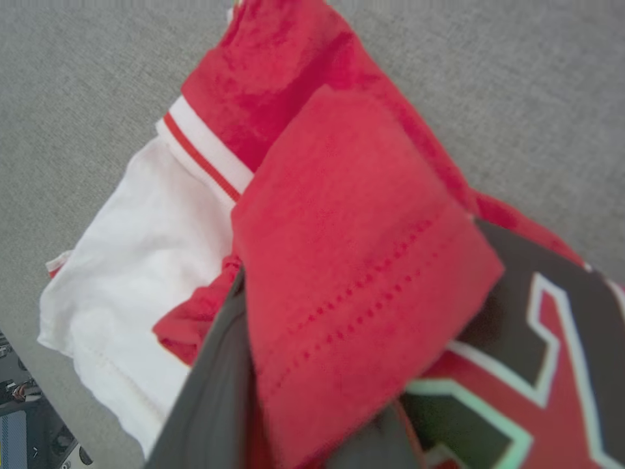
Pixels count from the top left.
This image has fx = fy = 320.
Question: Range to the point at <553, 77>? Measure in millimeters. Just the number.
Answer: 116

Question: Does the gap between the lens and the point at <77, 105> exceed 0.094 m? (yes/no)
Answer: Yes.

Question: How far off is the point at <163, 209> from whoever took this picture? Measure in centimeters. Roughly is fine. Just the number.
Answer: 10

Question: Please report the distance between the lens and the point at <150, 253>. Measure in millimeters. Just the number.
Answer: 108

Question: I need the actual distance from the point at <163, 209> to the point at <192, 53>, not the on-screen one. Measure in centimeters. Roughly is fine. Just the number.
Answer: 9

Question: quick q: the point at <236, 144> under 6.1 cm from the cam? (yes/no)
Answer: No.

